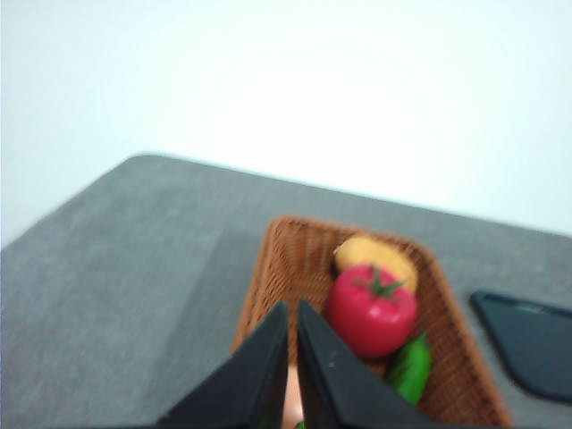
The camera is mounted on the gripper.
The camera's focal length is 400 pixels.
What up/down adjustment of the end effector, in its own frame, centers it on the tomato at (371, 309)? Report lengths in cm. down by 12.9
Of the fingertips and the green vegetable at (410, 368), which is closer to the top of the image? the fingertips
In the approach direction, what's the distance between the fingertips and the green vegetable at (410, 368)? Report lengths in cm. 16.6
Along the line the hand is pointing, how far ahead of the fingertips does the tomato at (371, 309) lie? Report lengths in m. 0.196
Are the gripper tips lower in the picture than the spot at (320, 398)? no
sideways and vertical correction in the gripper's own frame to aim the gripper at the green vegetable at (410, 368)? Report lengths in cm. right by 9.6, down by 16.6
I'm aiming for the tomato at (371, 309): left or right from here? right
